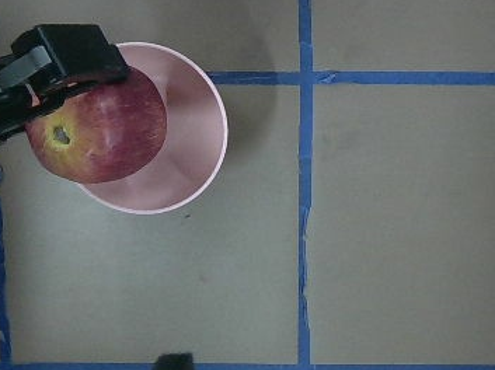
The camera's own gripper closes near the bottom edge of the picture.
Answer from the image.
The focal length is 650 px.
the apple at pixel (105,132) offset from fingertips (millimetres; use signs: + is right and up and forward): [-154, 33, 232]
